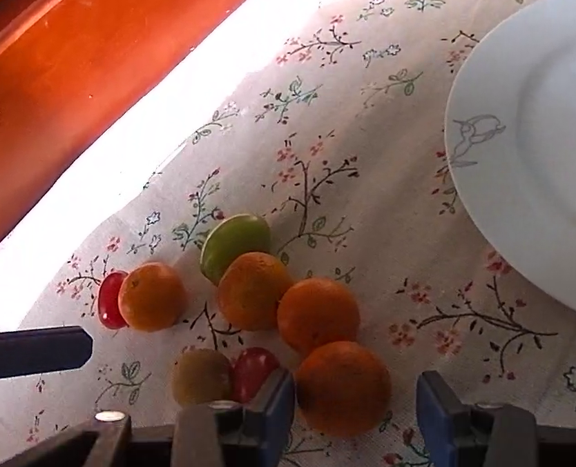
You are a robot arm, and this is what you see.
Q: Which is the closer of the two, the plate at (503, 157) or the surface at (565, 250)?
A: The surface at (565, 250)
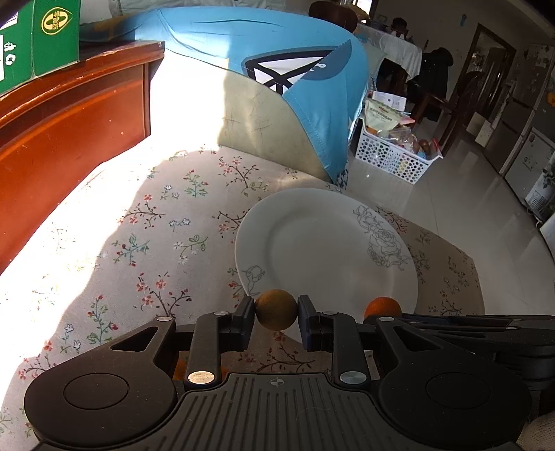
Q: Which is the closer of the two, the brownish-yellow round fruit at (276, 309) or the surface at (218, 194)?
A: The brownish-yellow round fruit at (276, 309)
